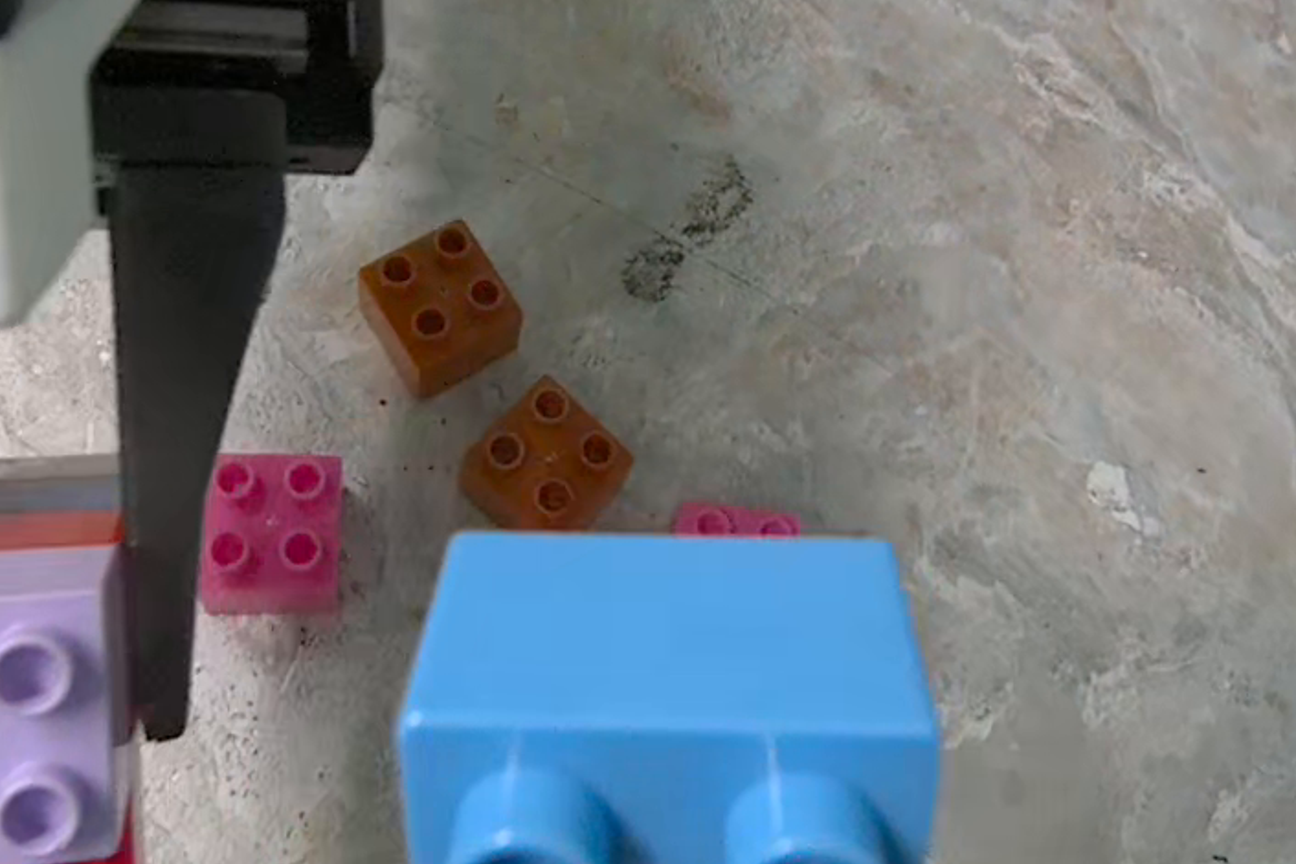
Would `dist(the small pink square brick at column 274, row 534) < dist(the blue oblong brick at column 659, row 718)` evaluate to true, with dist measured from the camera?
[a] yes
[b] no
b
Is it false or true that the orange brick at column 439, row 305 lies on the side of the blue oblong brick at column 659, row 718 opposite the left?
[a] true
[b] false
b
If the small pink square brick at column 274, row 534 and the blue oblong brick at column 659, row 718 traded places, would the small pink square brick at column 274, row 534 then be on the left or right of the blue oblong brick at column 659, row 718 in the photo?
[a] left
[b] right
b
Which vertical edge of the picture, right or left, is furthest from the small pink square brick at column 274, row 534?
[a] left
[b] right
b
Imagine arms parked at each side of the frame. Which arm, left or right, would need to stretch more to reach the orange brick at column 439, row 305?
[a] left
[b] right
b
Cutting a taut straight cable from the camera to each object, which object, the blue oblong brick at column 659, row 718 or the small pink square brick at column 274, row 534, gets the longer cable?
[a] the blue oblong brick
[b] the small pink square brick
b
